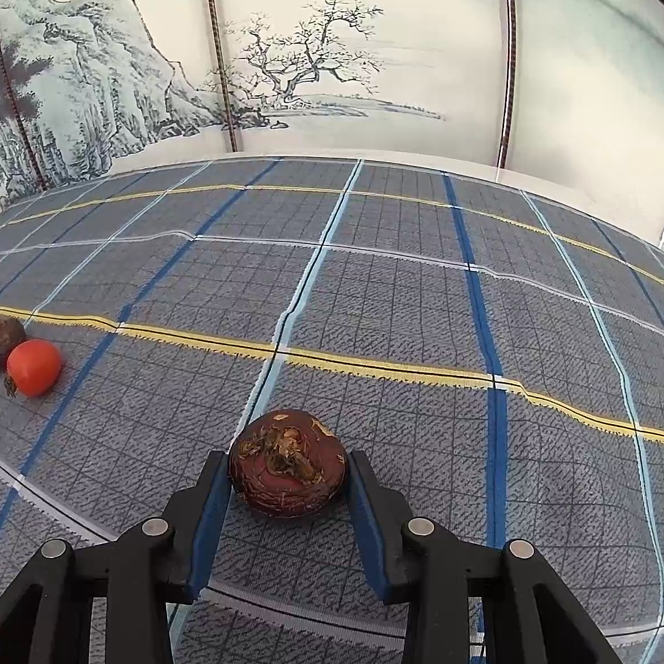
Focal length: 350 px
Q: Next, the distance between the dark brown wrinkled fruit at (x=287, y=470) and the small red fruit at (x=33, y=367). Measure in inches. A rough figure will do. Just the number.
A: 6
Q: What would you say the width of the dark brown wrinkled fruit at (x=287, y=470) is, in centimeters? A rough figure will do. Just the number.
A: 4
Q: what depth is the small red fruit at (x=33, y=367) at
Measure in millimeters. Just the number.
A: 153
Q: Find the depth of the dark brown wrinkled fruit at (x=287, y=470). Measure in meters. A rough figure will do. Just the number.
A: 0.11
